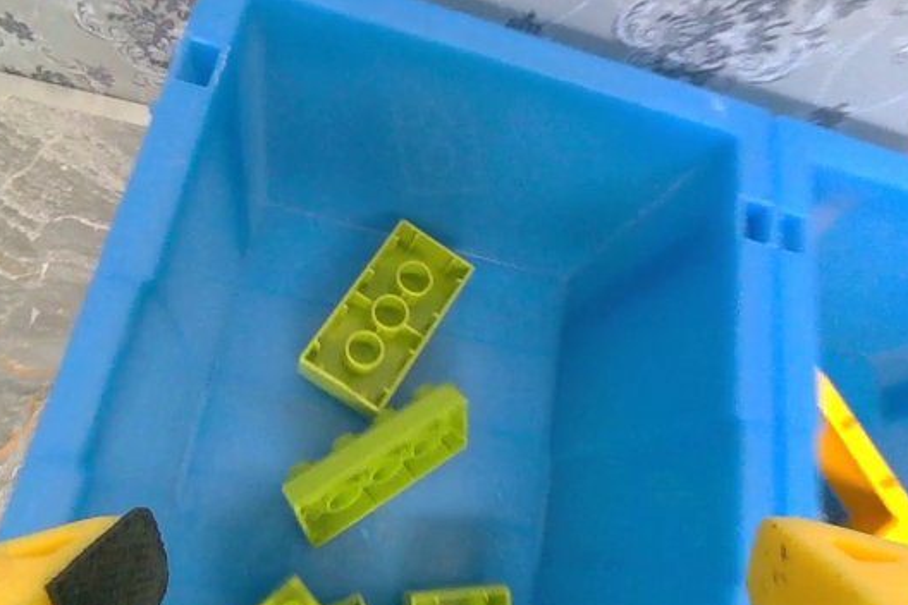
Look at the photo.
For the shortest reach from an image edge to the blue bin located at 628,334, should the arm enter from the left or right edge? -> Right.
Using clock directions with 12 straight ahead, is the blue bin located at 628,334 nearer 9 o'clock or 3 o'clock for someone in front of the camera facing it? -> 9 o'clock.
